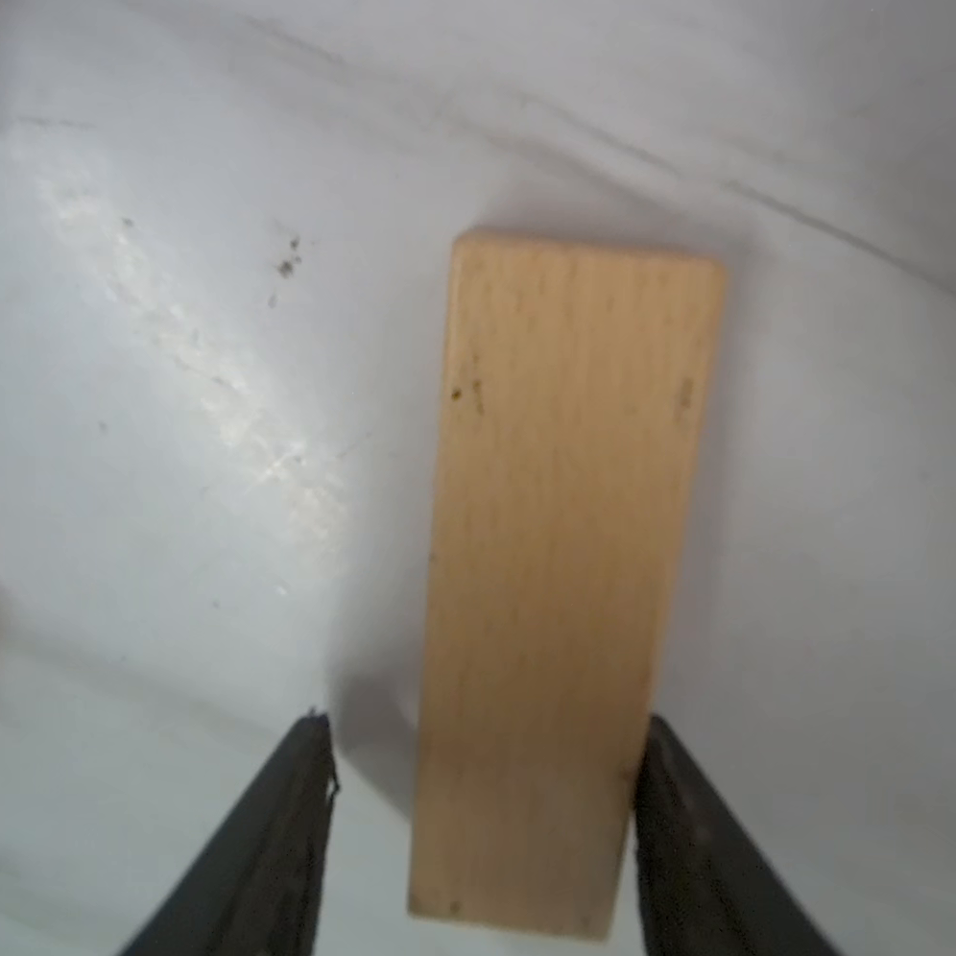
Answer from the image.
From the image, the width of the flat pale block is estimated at 2.9 cm.
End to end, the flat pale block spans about 8.8 cm.
